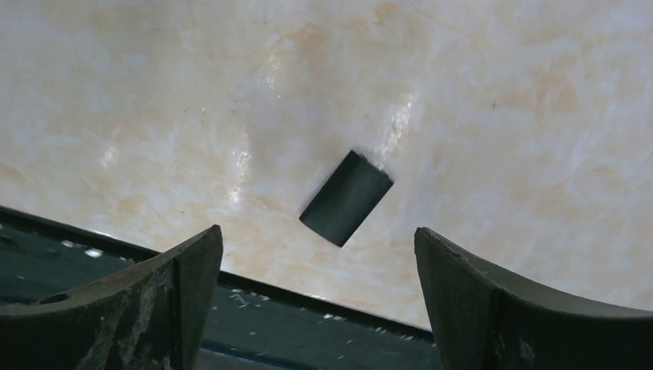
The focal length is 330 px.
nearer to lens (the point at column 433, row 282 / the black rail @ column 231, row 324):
The point at column 433, row 282.
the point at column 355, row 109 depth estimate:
220 millimeters.
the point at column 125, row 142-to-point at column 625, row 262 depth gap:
57 millimeters.
